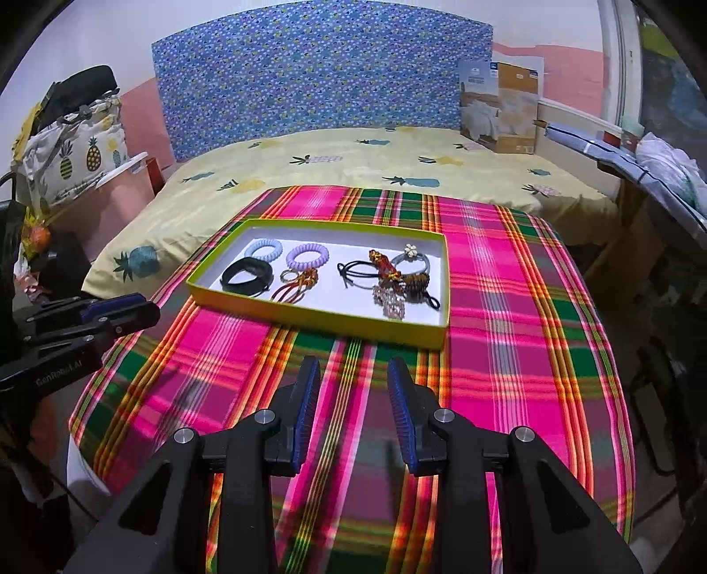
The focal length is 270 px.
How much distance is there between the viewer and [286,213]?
0.446 m

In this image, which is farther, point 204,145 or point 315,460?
point 204,145

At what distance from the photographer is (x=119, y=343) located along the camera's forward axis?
24.0 centimetres

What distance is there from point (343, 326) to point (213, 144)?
4.986ft

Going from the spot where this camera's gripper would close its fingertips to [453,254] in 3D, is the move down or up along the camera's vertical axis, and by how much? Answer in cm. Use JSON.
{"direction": "up", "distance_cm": 9.3}

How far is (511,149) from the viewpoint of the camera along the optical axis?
1112mm

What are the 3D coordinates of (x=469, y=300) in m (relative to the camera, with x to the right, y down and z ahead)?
(0.129, 0.004, 0.279)

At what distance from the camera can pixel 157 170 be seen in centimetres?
107.7

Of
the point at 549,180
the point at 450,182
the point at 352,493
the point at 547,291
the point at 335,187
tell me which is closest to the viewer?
the point at 352,493

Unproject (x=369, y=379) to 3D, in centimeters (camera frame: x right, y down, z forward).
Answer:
(1.5, 6.9, 21.9)

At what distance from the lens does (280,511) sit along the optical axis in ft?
0.449

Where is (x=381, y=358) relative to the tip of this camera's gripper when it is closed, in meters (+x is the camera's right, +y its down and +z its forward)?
(0.025, 0.018, 0.105)

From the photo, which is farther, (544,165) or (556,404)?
(544,165)

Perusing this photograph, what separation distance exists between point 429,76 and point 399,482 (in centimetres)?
174.7

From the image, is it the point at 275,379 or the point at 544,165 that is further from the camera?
the point at 544,165

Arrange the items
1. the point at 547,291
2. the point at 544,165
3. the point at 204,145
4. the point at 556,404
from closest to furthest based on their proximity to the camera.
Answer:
1. the point at 556,404
2. the point at 547,291
3. the point at 544,165
4. the point at 204,145

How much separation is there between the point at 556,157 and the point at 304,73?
1399 millimetres

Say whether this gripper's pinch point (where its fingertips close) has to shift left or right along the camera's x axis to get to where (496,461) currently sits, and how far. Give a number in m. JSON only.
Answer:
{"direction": "right", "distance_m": 0.043}

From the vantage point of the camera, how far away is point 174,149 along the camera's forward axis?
3.777 feet

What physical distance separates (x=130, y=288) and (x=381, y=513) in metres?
0.796

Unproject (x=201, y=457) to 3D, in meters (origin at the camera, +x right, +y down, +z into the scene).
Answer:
(-0.045, 0.049, 0.062)

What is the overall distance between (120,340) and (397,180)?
2.485 ft

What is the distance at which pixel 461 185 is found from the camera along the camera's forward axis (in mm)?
720

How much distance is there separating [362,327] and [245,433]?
0.171 meters

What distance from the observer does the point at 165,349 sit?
24.0 centimetres

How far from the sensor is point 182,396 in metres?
0.202

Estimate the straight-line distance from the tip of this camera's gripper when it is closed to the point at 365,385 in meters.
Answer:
0.094
